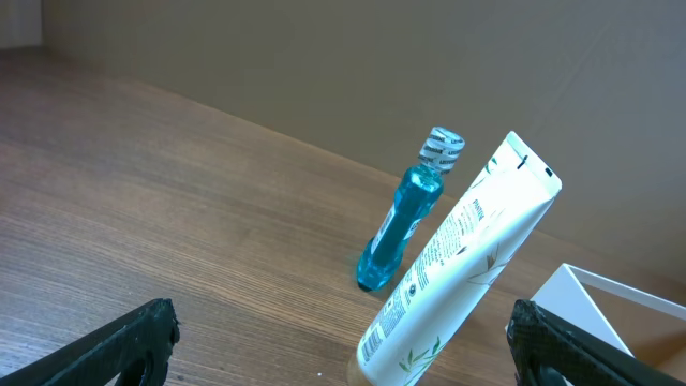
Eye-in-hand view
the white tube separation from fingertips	109 mm
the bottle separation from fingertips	230 mm
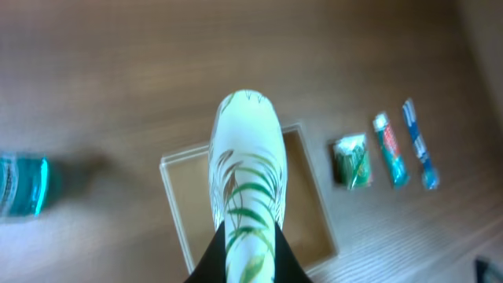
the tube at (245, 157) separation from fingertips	35 mm
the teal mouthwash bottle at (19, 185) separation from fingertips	306 mm
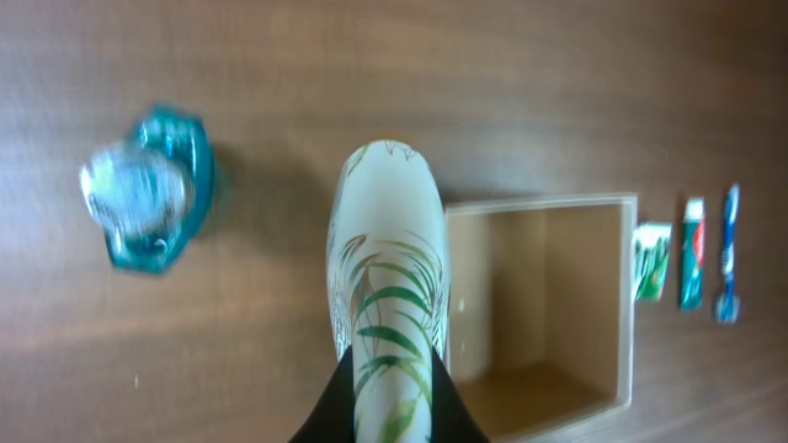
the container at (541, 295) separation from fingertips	375 mm
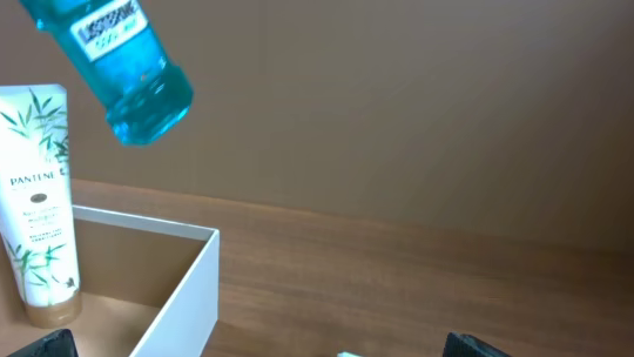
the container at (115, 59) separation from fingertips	252 mm
